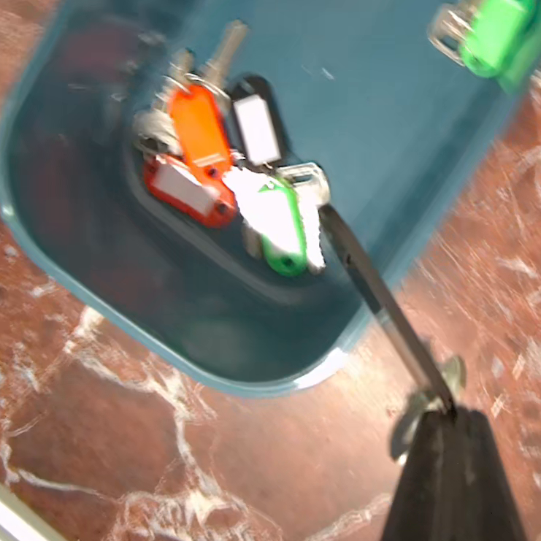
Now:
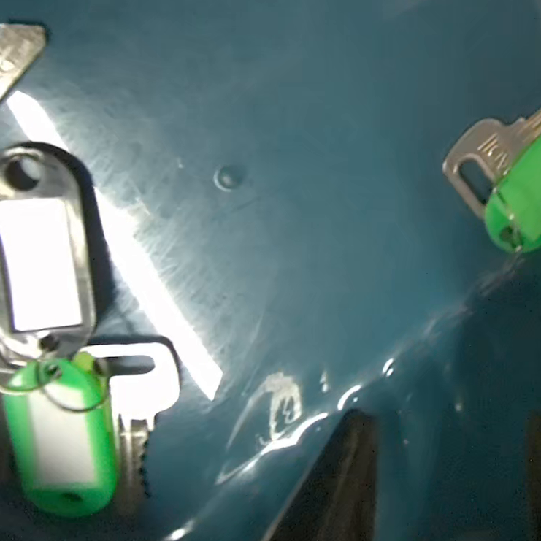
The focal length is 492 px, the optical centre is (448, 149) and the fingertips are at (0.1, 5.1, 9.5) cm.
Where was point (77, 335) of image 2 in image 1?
[277, 164]
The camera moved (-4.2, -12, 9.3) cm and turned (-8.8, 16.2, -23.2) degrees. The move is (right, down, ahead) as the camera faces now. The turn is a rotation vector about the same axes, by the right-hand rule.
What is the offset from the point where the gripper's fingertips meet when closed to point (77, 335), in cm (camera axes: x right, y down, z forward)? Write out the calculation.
In image 1: (277, 164)
Lens distortion: small
With the camera's turn undone = (277, 164) rotated by (8.8, -16.2, 23.2) degrees = (124, -26)
Parallax in y = -26 - 335 = -361 px
Pixels from centre = -26 - 149 = -175 px
Depth = (focal length · move down - pixels from centre · move ahead) / parallax = (492 · (-12) - (-175) · 9.3) / (-361) = (-5904 - (-1627.5)) / (-361) = -4276.5 / (-361) = 11.8 cm
Right of the camera ≈ -8.9 cm
Down from the camera ≈ 4.1 cm
Offset = (right, down, depth) - fingertips = (-8.9, 4.1, 11.8) - (0.1, 5.1, 9.5) = (-9.0, -1.0, 2.3) cm
Would the fingertips close on that exact spot? no
